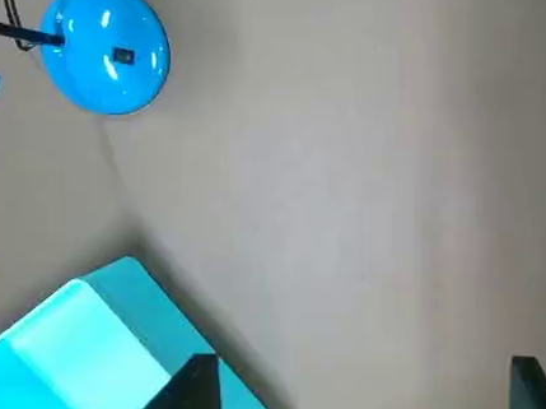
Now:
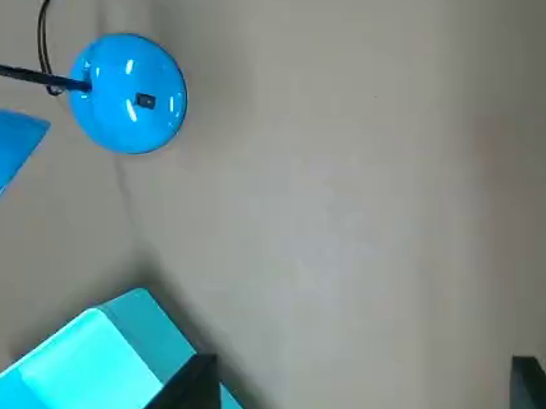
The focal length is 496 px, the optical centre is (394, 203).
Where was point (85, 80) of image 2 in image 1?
[58, 34]
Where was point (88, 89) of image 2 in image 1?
[61, 43]
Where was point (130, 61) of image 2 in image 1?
[106, 13]
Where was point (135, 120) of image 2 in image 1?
[115, 77]
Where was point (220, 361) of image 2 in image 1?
[215, 332]
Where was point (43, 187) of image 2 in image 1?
[20, 151]
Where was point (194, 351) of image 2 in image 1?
[186, 321]
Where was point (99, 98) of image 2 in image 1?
[74, 53]
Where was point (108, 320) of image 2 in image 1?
[95, 292]
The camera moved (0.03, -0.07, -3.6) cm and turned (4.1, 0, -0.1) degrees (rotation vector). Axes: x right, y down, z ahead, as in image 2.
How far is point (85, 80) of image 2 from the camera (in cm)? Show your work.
Match in image 1: (58, 34)
Lens distortion: small
Without the rotation = (58, 34) rotated by (-4.1, 0, 0.1) degrees = (65, 72)
Shift in x = 65 - 85 = -20 px
Pixels from centre = 65 - 394 = -329 px
Depth = (focal length * move right - pixels from centre * move ahead) / shift = (496 * 0.03 - (-329) * (-3.6)) / (-20) = (14.88 - 1184.4) / (-20) = -1169.52 / (-20) = 58.5 cm
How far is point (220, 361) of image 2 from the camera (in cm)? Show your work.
Match in image 1: (215, 332)
Lens distortion: small
Without the rotation = (215, 332) rotated by (-4.1, 0, 0.1) degrees = (211, 370)
Shift in x = 211 - 220 = -9 px, too small to triangulate
Depth by eye ≈ 65.5 cm
